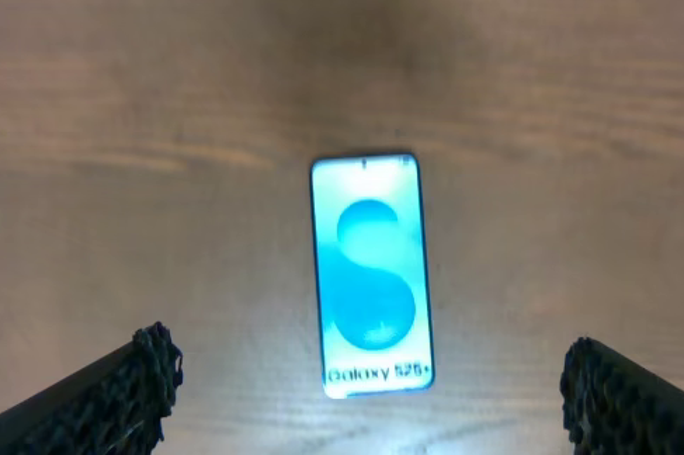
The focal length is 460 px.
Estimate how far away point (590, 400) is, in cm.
8.5
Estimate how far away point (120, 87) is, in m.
0.32
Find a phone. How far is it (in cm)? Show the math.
Location: (364, 187)
Opposite edges: (364, 156), (380, 392)
Size in the image = sqrt((380 - 364)^2 + (392 - 156)^2) = 237 px
Real size: about 15.9 cm
Distance = focal length * real size / size in the image = 460 * 15.9 / 237 = 30.9 cm
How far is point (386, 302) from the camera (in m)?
0.31
